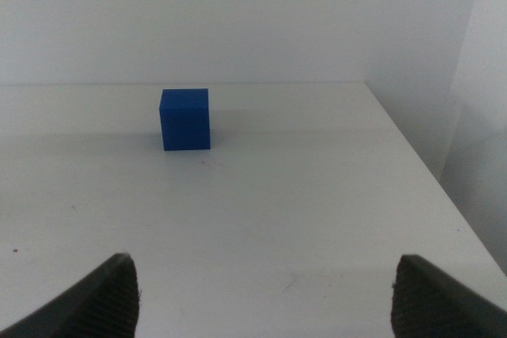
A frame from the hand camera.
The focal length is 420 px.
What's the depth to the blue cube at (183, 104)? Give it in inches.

17.7

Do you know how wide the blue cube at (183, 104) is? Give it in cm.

5.0

